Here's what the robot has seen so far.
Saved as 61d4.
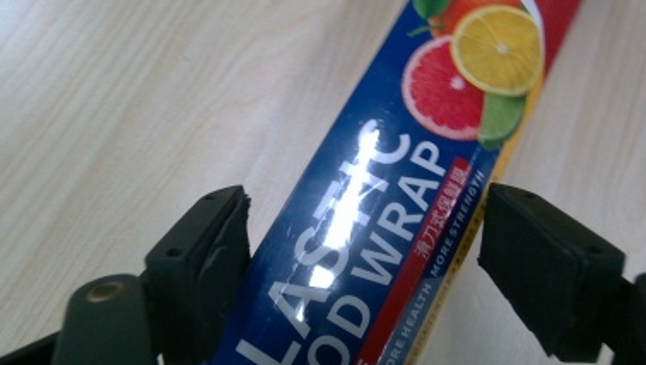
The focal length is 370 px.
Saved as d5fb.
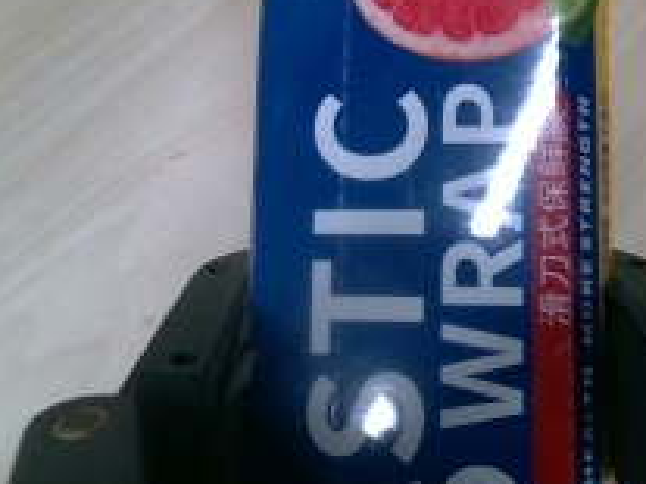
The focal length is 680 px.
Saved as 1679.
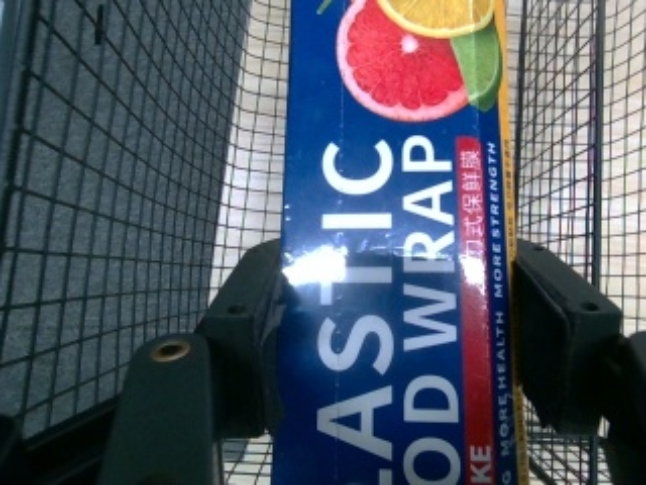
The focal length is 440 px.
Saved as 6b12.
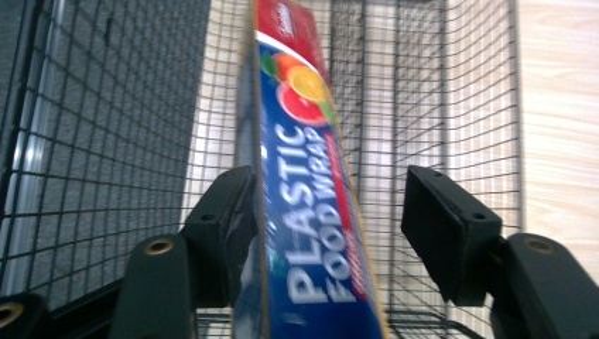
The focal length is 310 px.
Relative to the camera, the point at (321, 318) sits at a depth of 8.1 centimeters.
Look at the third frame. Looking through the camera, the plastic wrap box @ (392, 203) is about 8.6 centimeters away.
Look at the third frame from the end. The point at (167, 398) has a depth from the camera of 7.0 centimeters.
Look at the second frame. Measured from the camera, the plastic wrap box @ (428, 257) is 8.3 centimeters away.
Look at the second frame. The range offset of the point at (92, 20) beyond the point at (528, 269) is 13.2 centimeters.
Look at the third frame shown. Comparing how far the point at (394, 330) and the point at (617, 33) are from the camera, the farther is the point at (617, 33).
